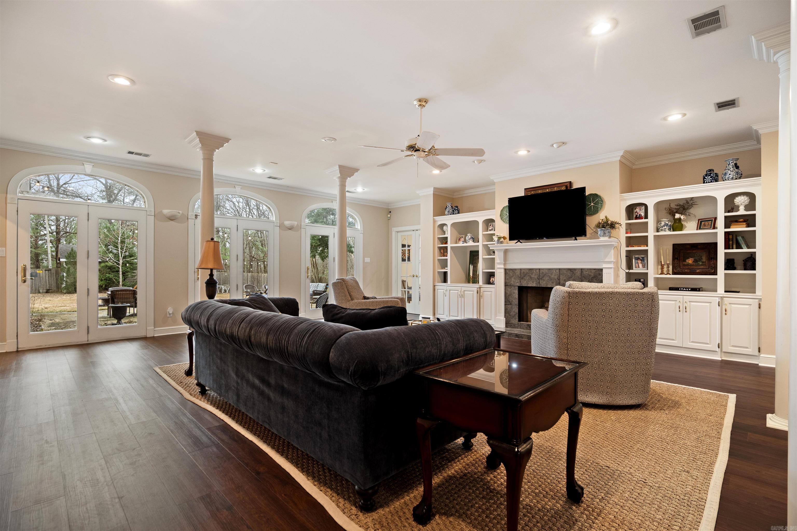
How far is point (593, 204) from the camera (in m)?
5.331
